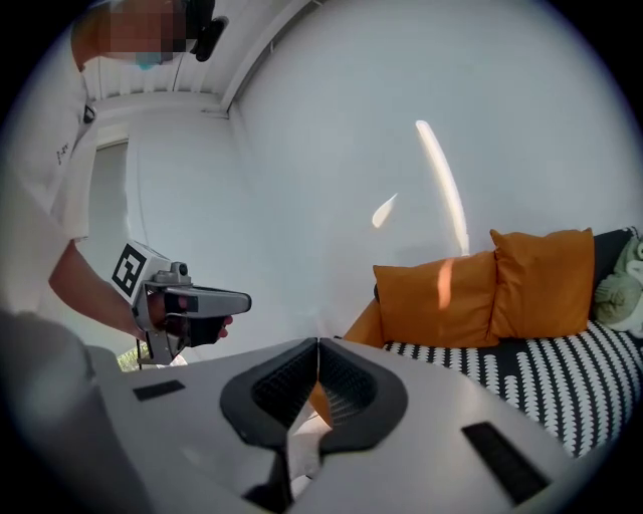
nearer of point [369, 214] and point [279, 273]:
point [369, 214]
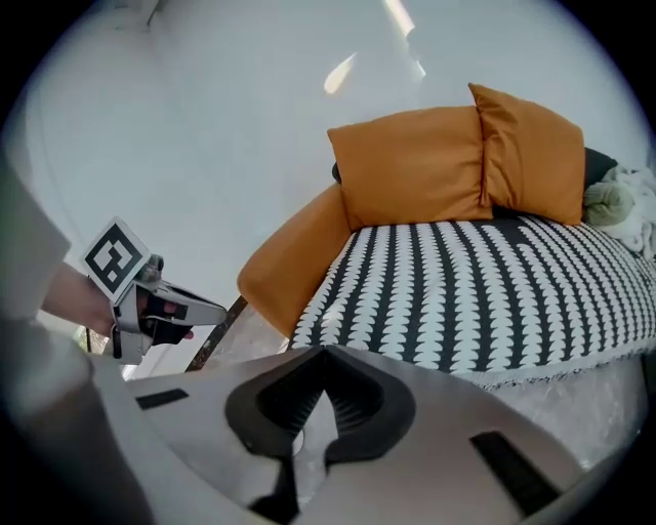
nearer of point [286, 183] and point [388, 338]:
point [388, 338]
